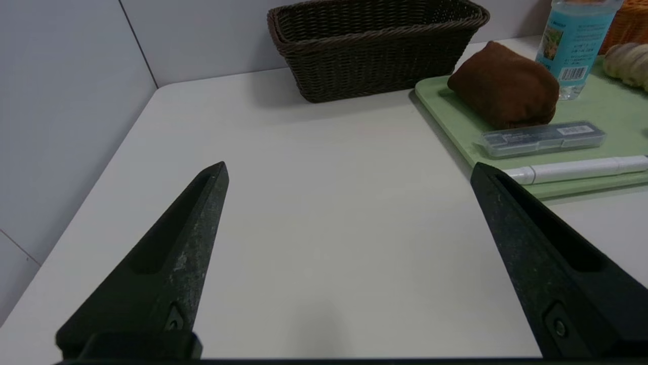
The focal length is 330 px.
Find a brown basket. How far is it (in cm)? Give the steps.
Position in the image: (361, 47)
Edge pixels: (283, 56), (480, 27)
Apparent size = √((480 − 283)² + (56 − 27)²) = 199 px
Real size ≈ 25.8 cm
Distance = focal length × real size ÷ apparent size = 330 × 25.8 ÷ 199 = 42.8 cm
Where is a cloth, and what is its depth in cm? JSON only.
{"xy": [504, 85], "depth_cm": 36.7}
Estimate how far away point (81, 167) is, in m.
0.390
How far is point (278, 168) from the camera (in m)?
0.378
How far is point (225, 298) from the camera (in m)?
0.257
